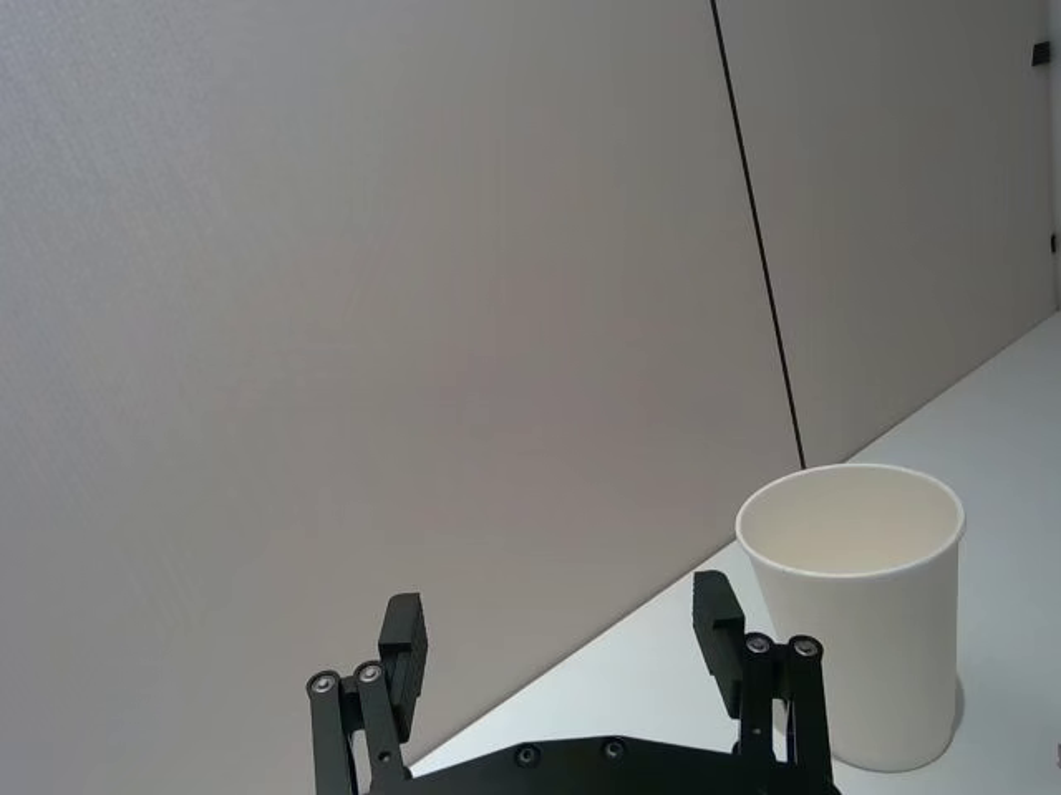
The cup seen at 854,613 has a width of 7cm.
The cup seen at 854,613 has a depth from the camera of 25cm.
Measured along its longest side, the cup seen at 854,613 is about 13cm.
